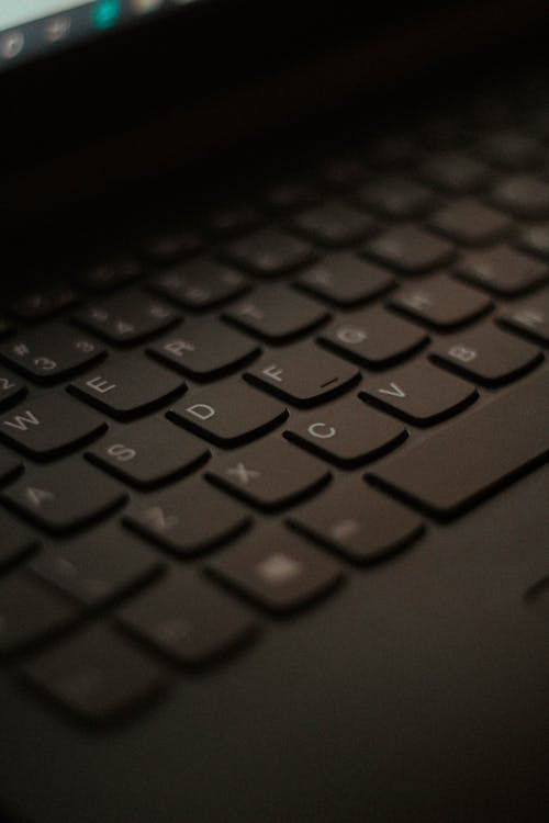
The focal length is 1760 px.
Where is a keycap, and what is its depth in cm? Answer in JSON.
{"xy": [98, 676], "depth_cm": 24.2}
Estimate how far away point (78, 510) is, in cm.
27.2
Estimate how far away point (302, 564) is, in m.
0.262
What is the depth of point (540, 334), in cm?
32.0
